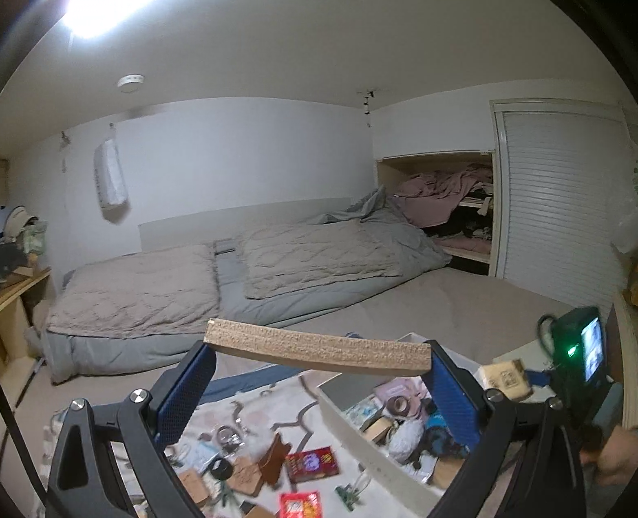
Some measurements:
Less than 100 centimeters between the lens and the point at (363, 164)? Return a boolean. false
Where along the depth axis is the point at (359, 131), counting from the camera? Use centimetres. Use a full sentence. The camera's distance to the point at (359, 131) comes out to 142.2 centimeters.
Figure out whether the point at (121, 137) or the point at (319, 139) is nearer the camera. Answer in a sentence. When the point at (319, 139) and the point at (121, 137) are compared by distance to the camera, the closer is the point at (121, 137).
Depth reading at the point at (229, 133)? Use centimetres. Answer in a sentence. The camera sees the point at (229, 133) at a depth of 104.7 centimeters.
distance camera the point at (373, 75)
Use centimetres. Answer in a sentence. Measured from the camera, the point at (373, 75) is 89.2 centimeters away.
Tell me the distance between the camera and the point at (319, 484). Use centimetres. Answer in a sentence. In camera coordinates, the point at (319, 484) has a depth of 28.9 centimeters.
